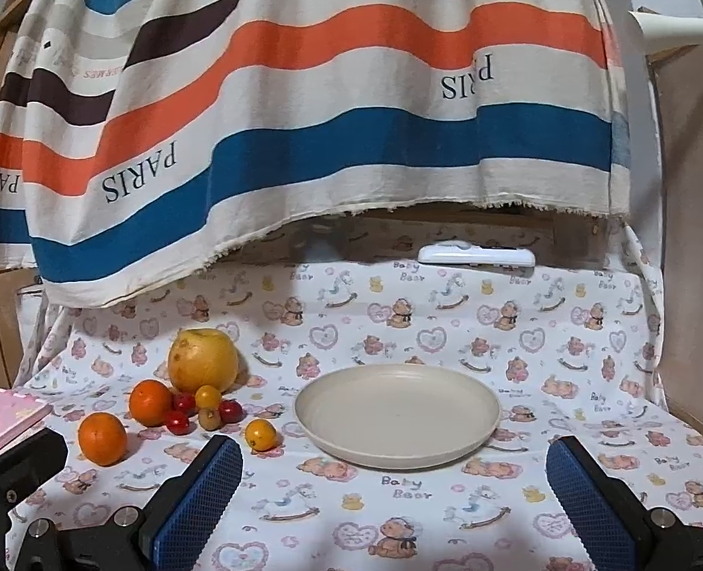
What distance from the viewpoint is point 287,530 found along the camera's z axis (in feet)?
0.639

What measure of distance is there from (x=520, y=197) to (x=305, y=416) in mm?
310

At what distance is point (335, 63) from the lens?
0.365 m

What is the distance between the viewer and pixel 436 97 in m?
0.429

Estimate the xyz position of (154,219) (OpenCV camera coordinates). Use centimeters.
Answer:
(-24.5, -8.8, 40.7)

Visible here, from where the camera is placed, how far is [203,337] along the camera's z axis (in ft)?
1.306

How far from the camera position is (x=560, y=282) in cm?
40.7

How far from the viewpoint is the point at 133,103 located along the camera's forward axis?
382 mm

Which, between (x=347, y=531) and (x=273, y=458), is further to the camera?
(x=273, y=458)

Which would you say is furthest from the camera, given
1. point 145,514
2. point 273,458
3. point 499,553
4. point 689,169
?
point 689,169

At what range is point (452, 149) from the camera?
0.444m

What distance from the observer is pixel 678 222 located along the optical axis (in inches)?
13.24

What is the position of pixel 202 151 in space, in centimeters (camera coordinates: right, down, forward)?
(-17.6, -15.9, 38.5)

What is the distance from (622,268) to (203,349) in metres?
0.574

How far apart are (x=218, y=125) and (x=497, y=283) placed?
1.194ft

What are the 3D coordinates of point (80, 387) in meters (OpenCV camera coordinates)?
(-0.431, 0.139, 0.445)

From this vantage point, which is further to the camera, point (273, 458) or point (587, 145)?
point (587, 145)

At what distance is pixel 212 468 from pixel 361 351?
1.212ft

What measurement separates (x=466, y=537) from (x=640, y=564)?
0.174 metres

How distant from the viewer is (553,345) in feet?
1.358

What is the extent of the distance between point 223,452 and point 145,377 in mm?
459

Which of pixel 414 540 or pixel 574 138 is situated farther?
pixel 574 138

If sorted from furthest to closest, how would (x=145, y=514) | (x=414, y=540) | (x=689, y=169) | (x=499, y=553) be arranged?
1. (x=689, y=169)
2. (x=414, y=540)
3. (x=499, y=553)
4. (x=145, y=514)
